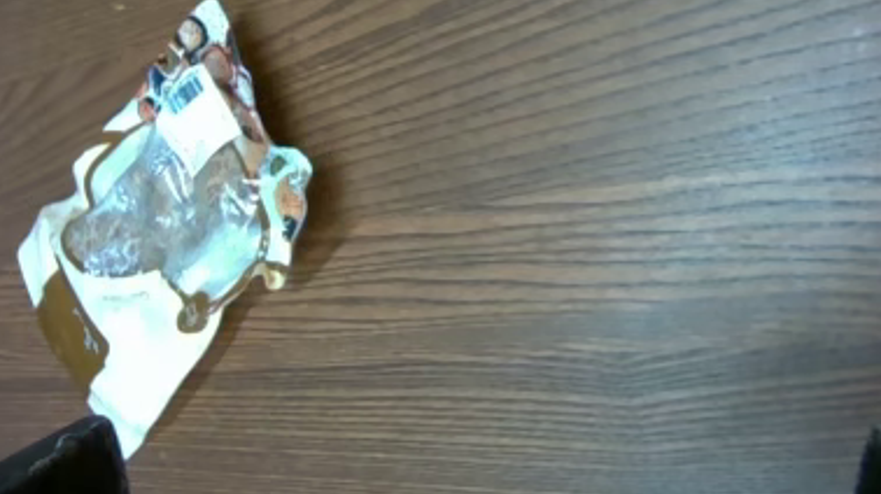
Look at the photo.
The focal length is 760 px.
Is the packet leftwards compared to the claw? True or false?
True.
what's the forward distance to the packet from the fingertips along the gripper's pointing direction
Use inches.
11.1 in.
